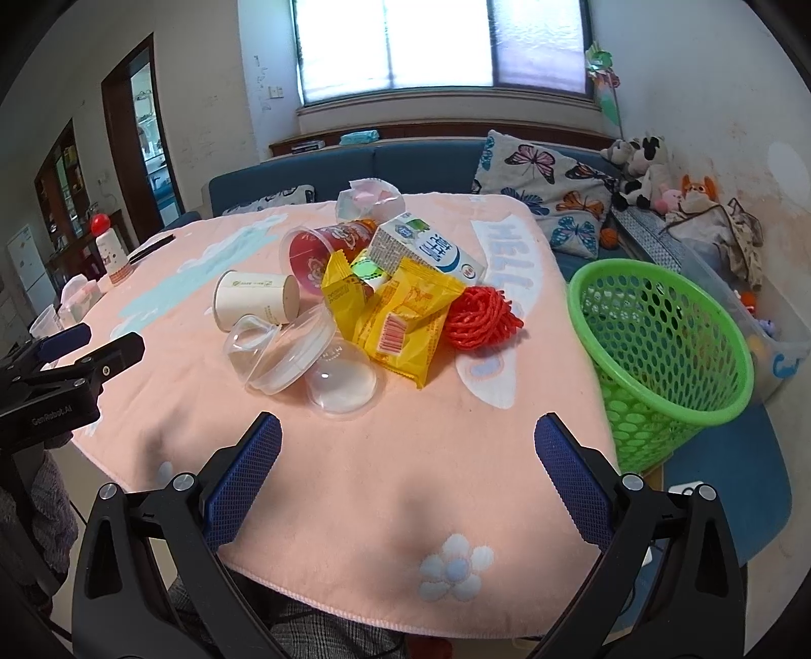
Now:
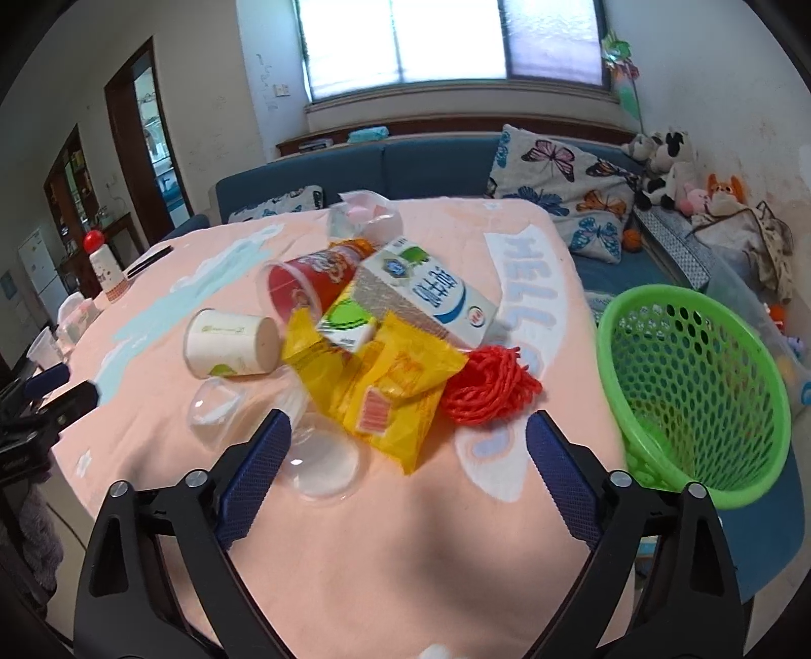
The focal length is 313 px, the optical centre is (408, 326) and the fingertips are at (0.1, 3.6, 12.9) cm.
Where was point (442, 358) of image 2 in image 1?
[447, 286]
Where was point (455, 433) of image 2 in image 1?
[456, 358]
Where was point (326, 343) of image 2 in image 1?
[355, 277]
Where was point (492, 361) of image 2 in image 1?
[483, 294]
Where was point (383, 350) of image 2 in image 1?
[398, 287]
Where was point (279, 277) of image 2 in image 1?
[300, 245]
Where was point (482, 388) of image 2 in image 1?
[477, 313]
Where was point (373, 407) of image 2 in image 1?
[391, 330]
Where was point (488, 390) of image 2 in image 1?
[482, 315]
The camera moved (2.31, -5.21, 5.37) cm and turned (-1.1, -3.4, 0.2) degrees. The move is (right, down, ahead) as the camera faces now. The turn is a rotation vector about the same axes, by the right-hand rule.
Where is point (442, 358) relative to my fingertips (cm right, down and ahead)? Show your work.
Match in image 1: (447, 286)
Lens distortion: small
Corrected for the turn = (447, 286) rotated by (1.1, 3.4, -0.2) degrees = (466, 279)
Shift in y = 279 - 358 = -79 px
Pixels from centre = 279 - 326 = -47 px
Depth = (focal length * move down - pixels from centre * move ahead) / shift = (313 * (-5.21) - (-47) * 5.37) / (-79) = (-1630.73 - (-252.39)) / (-79) = -1378.34 / (-79) = 17.4 cm
Right of the camera = (x - centre x) * depth / focal length = (442 - 408) * 17.4 / 313 = 1.9 cm
Down from the camera = (y - centre y) * depth / focal length = (358 - 326) * 17.4 / 313 = 1.8 cm
Offset = (right, down, depth) - fingertips = (1.9, 1.8, 17.4) - (0.1, 3.6, 12.9) = (1.8, -1.8, 4.5) cm
Would the fingertips close on that exact spot? no
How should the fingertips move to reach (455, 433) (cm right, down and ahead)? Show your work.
Match in image 1: (456, 358)
Lens distortion: small
Corrected for the turn = (456, 358) rotated by (1.1, 3.4, -0.2) degrees = (475, 352)
Shift in y = 352 - 433 = -81 px
Pixels from centre = 352 - 326 = 26 px
Depth = (focal length * move down - pixels from centre * move ahead) / shift = (313 * (-5.21) - 26 * 5.37) / (-81) = (-1630.73 - 139.62) / (-81) = -1770.35 / (-81) = 21.9 cm
Right of the camera ≈ 3.4 cm
Down from the camera ≈ 7.9 cm
Offset = (right, down, depth) - fingertips = (3.4, 7.9, 21.9) - (0.1, 3.6, 12.9) = (3.3, 4.3, 9.0) cm
Would the fingertips close on that exact spot? no
